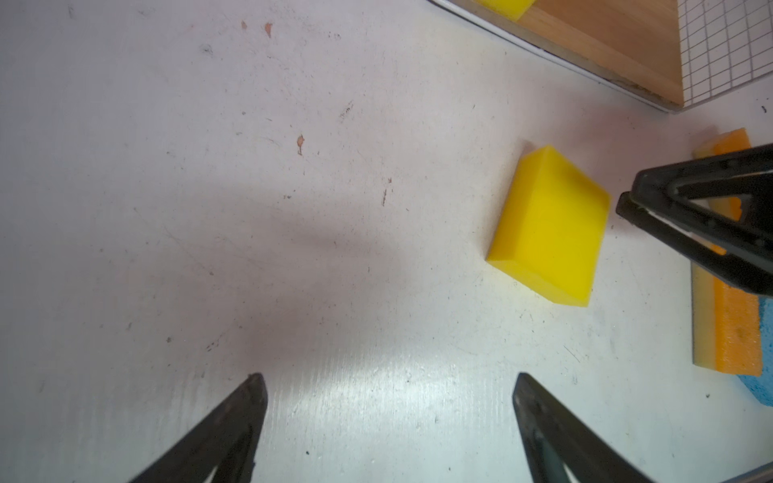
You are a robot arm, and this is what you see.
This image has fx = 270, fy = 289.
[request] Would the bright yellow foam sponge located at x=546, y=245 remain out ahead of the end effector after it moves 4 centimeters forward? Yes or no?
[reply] yes
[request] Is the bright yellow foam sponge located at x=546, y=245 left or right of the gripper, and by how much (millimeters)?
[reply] right by 104
